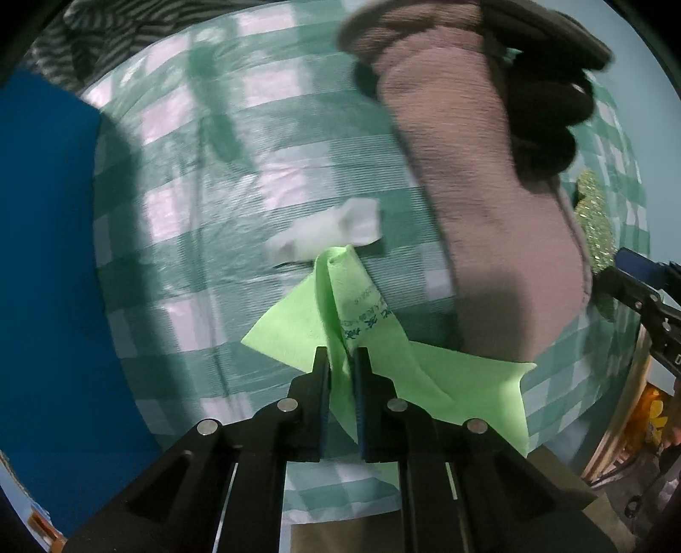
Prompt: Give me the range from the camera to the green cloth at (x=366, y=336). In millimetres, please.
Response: 124 mm.

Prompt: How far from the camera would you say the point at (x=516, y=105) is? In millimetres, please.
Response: 66 mm.

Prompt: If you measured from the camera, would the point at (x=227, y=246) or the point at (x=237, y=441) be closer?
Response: The point at (x=237, y=441).

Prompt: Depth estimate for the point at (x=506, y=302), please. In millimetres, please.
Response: 97 mm.

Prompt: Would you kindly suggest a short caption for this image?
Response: Robot gripper handling a light green cloth

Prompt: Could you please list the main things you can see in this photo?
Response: Gripper, green cloth, glove, white object, checked tablecloth, blue panel

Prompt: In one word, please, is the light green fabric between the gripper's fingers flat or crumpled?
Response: Crumpled

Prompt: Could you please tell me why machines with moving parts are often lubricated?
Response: Lubrication reduces friction and wear between the moving parts.

